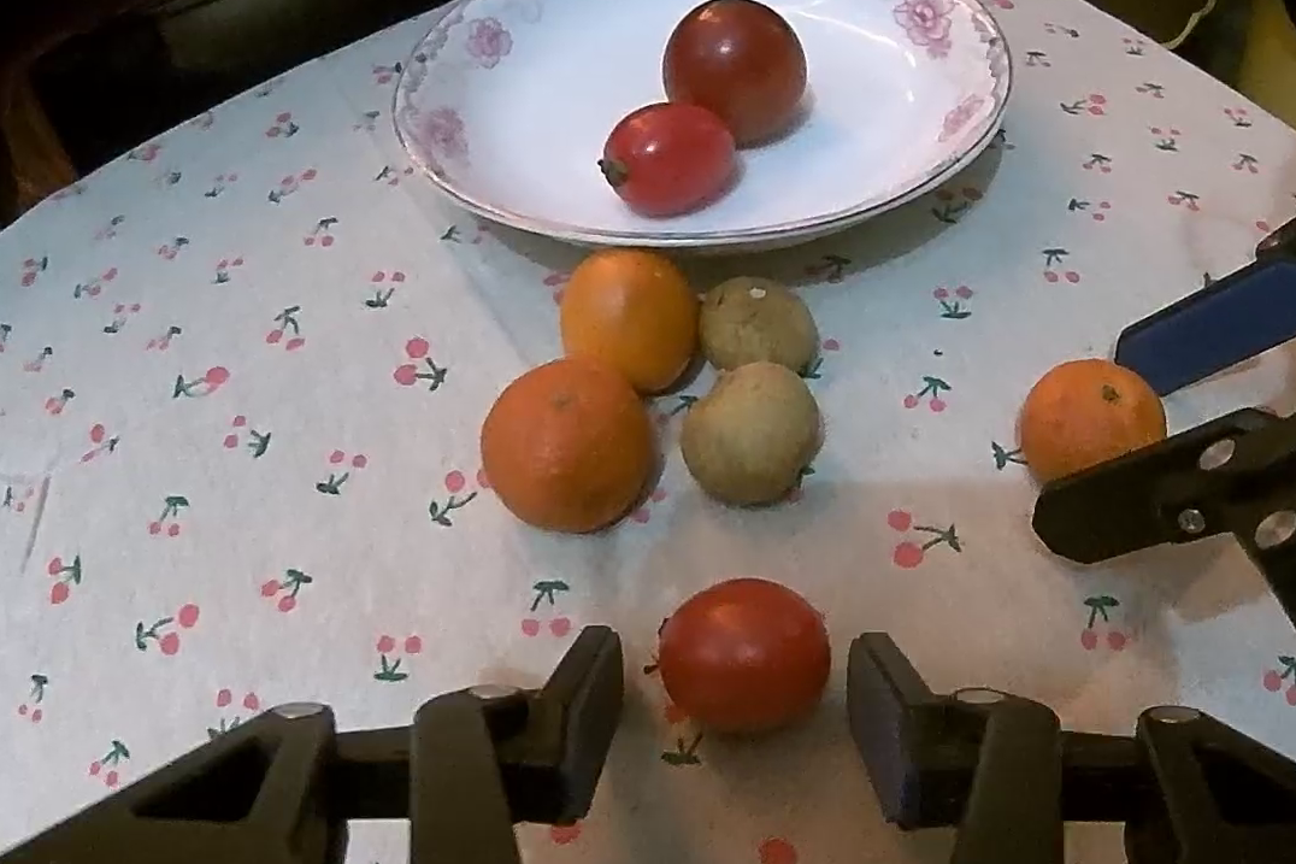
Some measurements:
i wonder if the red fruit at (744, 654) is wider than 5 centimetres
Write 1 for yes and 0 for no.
0
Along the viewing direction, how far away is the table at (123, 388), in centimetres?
21.8 centimetres
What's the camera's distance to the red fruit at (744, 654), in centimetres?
14.4 centimetres
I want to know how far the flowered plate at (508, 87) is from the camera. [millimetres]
272 millimetres
